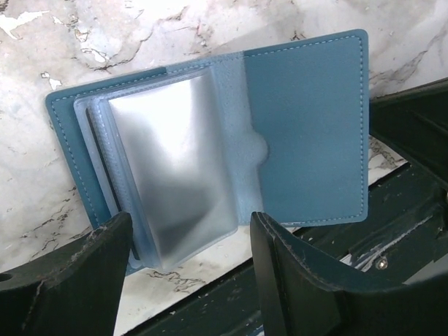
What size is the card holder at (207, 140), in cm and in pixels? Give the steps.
Actual size ≈ 14.9 cm
Edges: (78, 188), (367, 121)
Size in pixels = √((367 − 78)² + (188 − 121)²) = 297 px
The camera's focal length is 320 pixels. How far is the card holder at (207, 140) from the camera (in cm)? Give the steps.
Depth = focal length × actual size ÷ size in pixels = 320 × 14.9 ÷ 297 = 16.1 cm
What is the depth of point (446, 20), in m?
0.227
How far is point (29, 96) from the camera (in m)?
0.138
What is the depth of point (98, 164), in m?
0.149
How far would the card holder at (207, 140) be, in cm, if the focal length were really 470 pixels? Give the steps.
Depth = focal length × actual size ÷ size in pixels = 470 × 14.9 ÷ 297 = 23.6 cm
